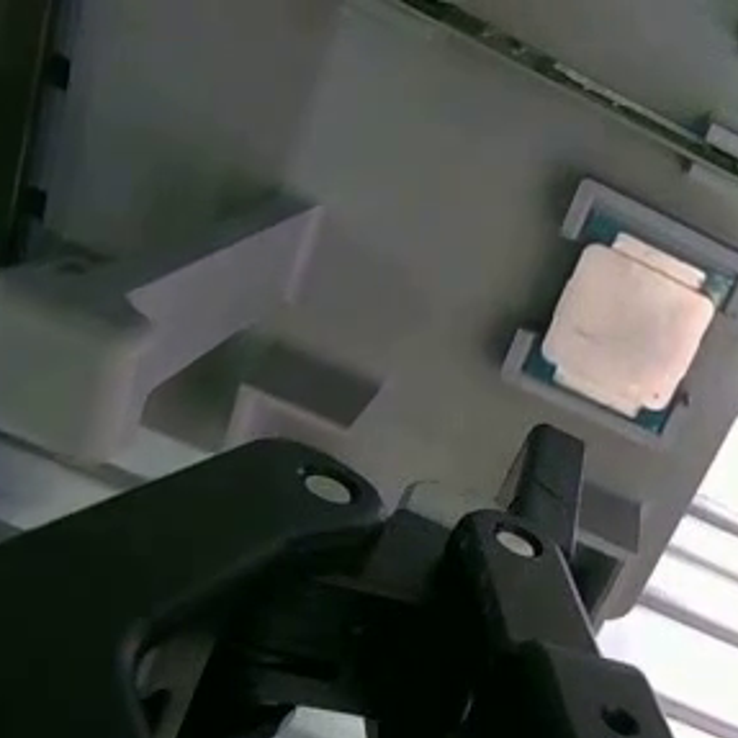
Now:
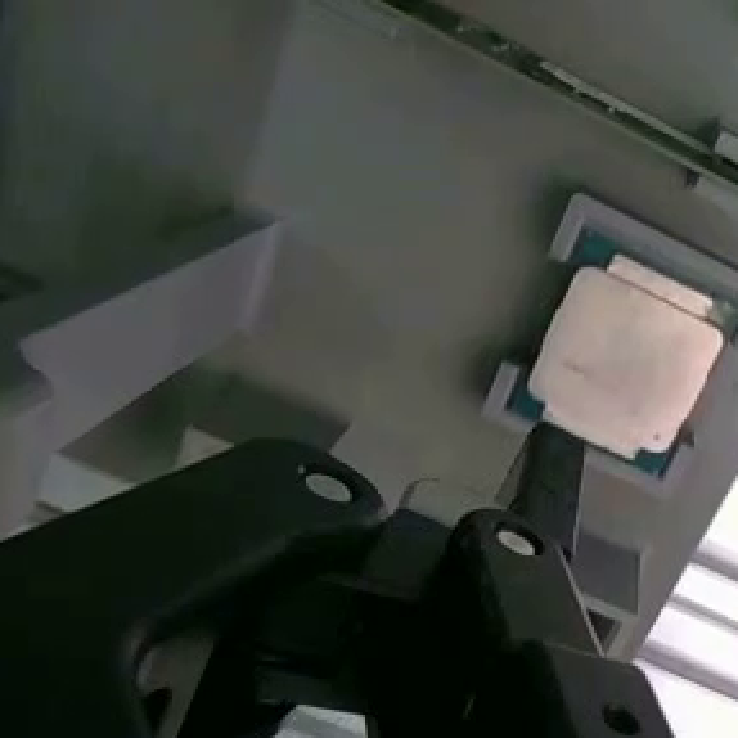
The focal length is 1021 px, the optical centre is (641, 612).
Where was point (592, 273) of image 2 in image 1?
[598, 250]
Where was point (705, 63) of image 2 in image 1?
[698, 64]
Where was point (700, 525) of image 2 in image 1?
[695, 479]
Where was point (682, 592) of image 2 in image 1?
[678, 543]
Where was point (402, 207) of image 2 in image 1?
[430, 191]
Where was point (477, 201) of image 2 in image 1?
[496, 186]
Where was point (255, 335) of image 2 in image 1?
[298, 306]
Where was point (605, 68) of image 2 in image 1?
[610, 68]
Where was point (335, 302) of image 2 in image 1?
[369, 276]
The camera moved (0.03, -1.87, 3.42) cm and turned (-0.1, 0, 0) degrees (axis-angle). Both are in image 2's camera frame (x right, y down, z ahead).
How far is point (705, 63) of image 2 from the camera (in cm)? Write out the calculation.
Match in image 1: (698, 64)
Lens distortion: small
Without the rotation = (698, 64) rotated by (0.1, 0, 0) degrees = (698, 62)
Parallax in x = 698 - 705 = -7 px, too small to triangulate
Depth by eye ≈ 24.6 cm
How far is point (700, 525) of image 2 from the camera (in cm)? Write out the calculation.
Match in image 1: (695, 479)
Lens distortion: small
Without the rotation = (695, 479) rotated by (0.1, 0, 0) degrees = (695, 477)
Parallax in y = 477 - 525 = -48 px
Pixels from centre = 477 - 612 = -135 px
Depth = (focal length · move down - pixels from centre · move ahead) / parallax = (1021 · (-1.87) - (-135) · 3.42) / (-48) = (-1909.27 - (-461.7)) / (-48) = -1447.57 / (-48) = 30.2 cm
